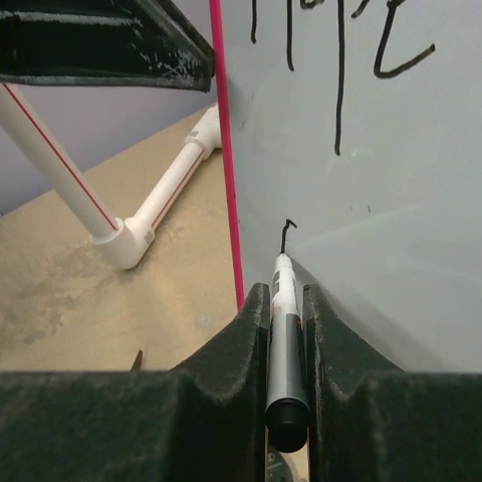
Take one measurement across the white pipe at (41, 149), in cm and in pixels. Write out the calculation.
Actual span: about 2.4 cm
Edges: (29, 160), (55, 139)
Span in the image = sqrt((55 - 29)^2 + (160 - 139)^2) = 33 px
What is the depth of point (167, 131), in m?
0.599
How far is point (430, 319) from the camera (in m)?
0.183
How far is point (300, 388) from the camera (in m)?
0.098
